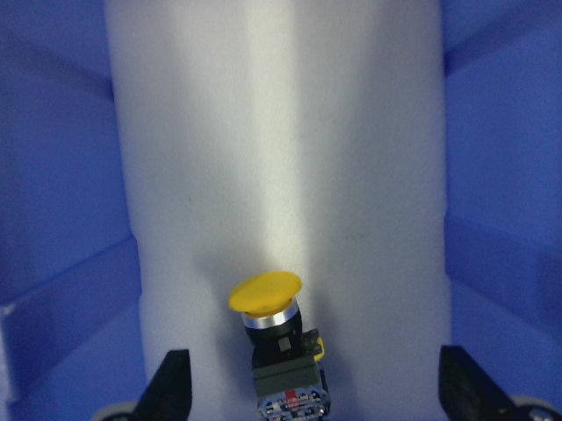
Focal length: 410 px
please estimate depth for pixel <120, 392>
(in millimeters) 196 millimeters
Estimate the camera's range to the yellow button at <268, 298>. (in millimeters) 203 millimeters
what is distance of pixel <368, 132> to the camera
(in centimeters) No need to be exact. 22 centimeters
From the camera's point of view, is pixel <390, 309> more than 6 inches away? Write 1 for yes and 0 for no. 1
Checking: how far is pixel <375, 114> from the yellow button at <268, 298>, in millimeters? 111 millimeters
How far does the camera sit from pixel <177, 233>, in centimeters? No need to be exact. 22 centimeters
